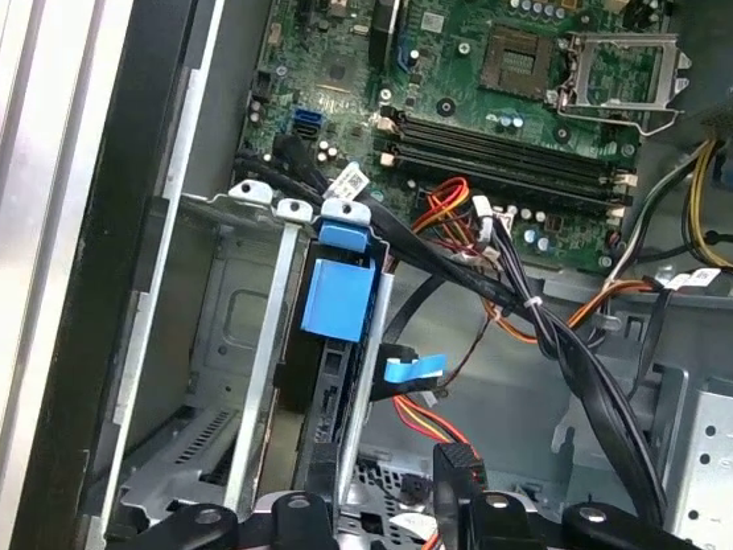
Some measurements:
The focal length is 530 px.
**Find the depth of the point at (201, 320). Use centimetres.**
33.6 centimetres

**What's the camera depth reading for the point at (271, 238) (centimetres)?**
33.5 centimetres

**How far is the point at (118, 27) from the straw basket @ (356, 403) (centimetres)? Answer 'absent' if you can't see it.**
absent

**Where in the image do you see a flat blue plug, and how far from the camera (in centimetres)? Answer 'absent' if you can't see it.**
(411, 368), 16.6 centimetres

